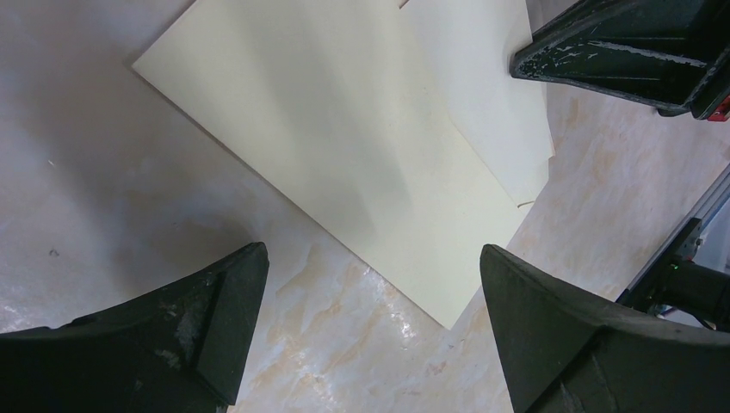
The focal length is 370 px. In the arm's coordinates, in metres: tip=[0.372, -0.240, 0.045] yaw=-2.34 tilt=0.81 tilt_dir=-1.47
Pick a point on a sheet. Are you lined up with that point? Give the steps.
Sheet: at (297, 75)
Spot straight below the gripper: (335, 233)
Offset right in the image ≈ -0.017 m
Offset up in the image ≈ 0.068 m
Image right, in the arm's axes = (cos(yaw), sin(yaw)) = (cos(-2.34), sin(-2.34)) = (-0.696, -0.718)
Image up, in the arm's axes = (-sin(yaw), cos(yaw)) = (0.718, -0.696)
Move = offset right × image right + offset up × image up = -0.017 × (-0.696, -0.718) + 0.068 × (0.718, -0.696) = (0.061, -0.035) m
Goal = tip + move = (0.372, -0.240) + (0.061, -0.035) = (0.433, -0.275) m
Distance to move = √(0.061² + (-0.035)²) = 0.070 m
Lined up (within 0.02 m)? 0.070 ≥ 0.02, so no
